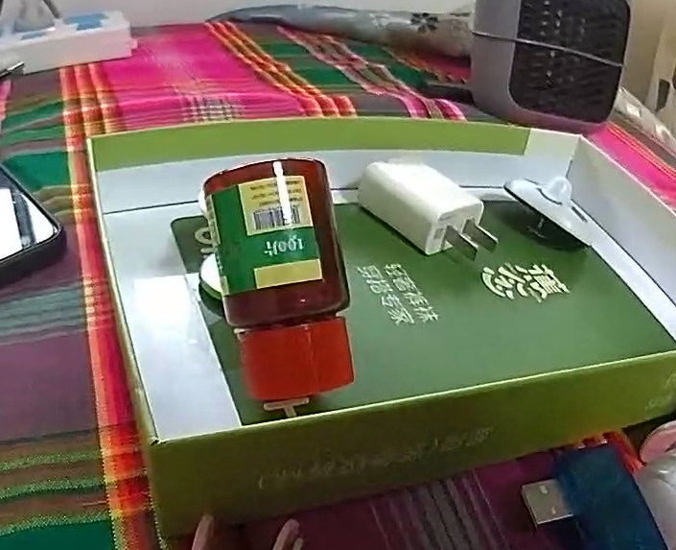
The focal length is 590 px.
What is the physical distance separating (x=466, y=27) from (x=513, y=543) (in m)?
0.473

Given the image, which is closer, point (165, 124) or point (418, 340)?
point (418, 340)

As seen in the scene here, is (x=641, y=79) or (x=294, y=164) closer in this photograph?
(x=294, y=164)

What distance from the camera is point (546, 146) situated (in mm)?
286

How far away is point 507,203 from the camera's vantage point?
0.279 m

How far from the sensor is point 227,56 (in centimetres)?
42.5

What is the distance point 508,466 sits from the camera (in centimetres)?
15.5

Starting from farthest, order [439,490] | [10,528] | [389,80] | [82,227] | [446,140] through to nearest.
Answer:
[389,80]
[446,140]
[82,227]
[439,490]
[10,528]

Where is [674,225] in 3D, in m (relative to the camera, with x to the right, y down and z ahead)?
(0.156, -0.033, 0.243)

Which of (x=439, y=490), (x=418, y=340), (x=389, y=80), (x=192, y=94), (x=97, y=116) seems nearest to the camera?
(x=439, y=490)

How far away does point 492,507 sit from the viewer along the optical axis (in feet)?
0.469

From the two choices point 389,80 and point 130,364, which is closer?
point 130,364

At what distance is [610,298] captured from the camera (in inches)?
9.19

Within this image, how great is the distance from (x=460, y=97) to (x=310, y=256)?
0.318m

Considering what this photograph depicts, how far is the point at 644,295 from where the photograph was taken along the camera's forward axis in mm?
244

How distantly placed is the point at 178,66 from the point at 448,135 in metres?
0.218

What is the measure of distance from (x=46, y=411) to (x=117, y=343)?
3.2 centimetres

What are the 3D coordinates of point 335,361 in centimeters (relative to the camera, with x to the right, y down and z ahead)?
(-0.1, 2.0, 13.9)

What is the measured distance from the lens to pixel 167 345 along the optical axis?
165 mm

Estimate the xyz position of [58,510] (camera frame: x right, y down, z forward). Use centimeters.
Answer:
(-6.5, 5.3, 11.9)

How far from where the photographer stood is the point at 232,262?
0.136 metres

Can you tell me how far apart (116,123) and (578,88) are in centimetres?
29.1

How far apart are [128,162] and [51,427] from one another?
110 mm
